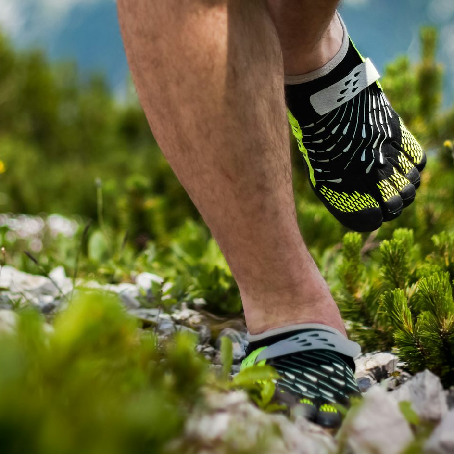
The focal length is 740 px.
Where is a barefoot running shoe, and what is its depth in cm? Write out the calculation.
Pixel: (354, 141)
Edge pixels: (341, 18), (384, 220)
Apparent span = √((384 − 341)² + (220 − 18)²) = 207 px
True span ≈ 17.9 cm
Distance = focal length × true span ÷ apparent span = 740 × 17.9 ÷ 207 = 64.0 cm
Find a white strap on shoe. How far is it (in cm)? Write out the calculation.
Pixel: (307, 341)
Edge pixels: (248, 341), (359, 344)
Apparent span = √((359 − 248)² + (344 − 341)²) = 111 px
True span ≈ 8.0 cm
Distance = focal length × true span ÷ apparent span = 740 × 8.0 ÷ 111 = 53.3 cm
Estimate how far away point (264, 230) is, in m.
0.52
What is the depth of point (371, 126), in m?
0.65
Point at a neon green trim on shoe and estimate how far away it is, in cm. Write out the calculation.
Pixel: (301, 146)
Edge pixels: (289, 111), (316, 186)
Apparent span = √((316 − 289)² + (186 − 111)²) = 80 px
True span ≈ 7.2 cm
Distance = focal length × true span ÷ apparent span = 740 × 7.2 ÷ 80 = 66.6 cm
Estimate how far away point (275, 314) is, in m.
0.55
